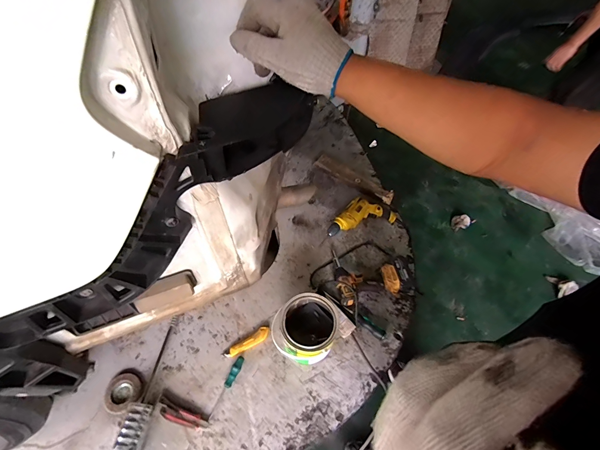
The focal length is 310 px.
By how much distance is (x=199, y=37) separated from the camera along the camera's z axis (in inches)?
14.21

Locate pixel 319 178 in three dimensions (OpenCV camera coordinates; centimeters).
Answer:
(8.4, -19.9, 133.6)

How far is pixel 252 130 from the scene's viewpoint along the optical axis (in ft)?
1.251

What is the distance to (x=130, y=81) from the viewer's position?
25.3cm

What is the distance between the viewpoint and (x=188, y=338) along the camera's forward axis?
3.101ft

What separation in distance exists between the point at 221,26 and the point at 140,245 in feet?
0.897

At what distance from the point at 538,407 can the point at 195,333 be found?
974mm

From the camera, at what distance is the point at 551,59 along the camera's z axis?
1557 millimetres

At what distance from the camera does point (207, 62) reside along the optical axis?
1.246ft

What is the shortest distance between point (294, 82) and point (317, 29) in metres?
0.059

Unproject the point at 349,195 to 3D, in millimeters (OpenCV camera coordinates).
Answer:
(206, -121, 1299)

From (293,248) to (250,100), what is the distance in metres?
0.788

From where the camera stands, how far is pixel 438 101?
14.07 inches

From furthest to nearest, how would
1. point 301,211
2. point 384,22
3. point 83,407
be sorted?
point 384,22 → point 301,211 → point 83,407

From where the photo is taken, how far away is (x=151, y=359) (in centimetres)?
91.0

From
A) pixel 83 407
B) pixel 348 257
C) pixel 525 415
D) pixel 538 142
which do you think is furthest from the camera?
pixel 348 257

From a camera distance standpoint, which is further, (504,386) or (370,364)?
(370,364)

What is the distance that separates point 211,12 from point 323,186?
99.2 centimetres

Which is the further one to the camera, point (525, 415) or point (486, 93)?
point (486, 93)

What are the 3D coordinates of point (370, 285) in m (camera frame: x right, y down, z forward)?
(0.230, 0.195, 1.009)

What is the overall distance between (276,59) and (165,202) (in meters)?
0.198

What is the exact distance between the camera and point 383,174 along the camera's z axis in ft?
6.554

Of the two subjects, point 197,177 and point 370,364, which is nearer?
point 197,177
